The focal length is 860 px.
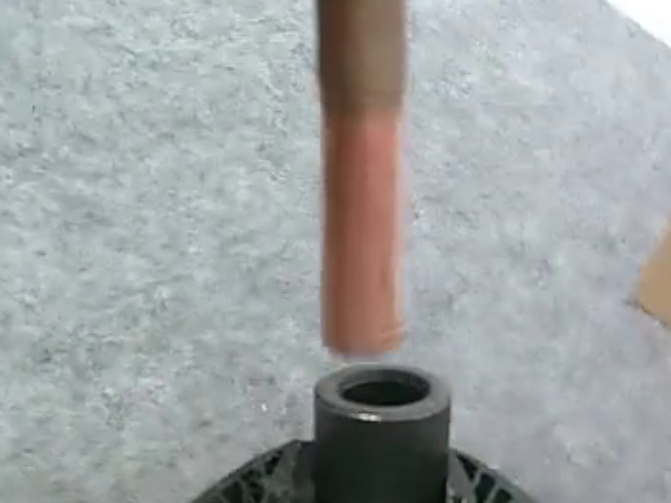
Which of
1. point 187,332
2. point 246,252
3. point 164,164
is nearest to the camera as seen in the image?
point 187,332

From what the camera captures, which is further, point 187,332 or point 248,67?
point 248,67

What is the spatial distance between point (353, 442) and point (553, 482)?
193mm

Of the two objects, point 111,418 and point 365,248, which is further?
point 111,418

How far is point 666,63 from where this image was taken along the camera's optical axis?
49.8 cm

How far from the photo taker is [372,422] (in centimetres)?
11.5

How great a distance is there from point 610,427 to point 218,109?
0.215 meters

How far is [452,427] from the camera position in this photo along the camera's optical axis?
0.296 m

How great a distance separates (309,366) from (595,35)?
307 millimetres

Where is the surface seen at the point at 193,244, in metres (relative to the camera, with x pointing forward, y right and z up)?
(0.335, -0.053, 0.002)

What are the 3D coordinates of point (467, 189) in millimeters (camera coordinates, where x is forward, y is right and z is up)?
(386, 60, 28)

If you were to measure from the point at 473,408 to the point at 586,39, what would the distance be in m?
0.282

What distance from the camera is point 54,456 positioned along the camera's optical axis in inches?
10.51

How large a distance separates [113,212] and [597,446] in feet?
0.660

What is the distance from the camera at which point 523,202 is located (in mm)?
386

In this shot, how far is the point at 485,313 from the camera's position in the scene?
0.336 meters

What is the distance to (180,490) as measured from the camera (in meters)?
0.265

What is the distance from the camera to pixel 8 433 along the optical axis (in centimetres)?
27.0

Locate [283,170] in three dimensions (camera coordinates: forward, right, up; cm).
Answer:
(37.4, -2.2, 3.4)

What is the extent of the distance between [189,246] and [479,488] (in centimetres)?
23.1

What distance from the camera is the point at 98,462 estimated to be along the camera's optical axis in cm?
26.8

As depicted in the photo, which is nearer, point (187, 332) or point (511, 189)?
point (187, 332)

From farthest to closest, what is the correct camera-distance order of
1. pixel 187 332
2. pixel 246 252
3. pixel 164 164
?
pixel 164 164
pixel 246 252
pixel 187 332
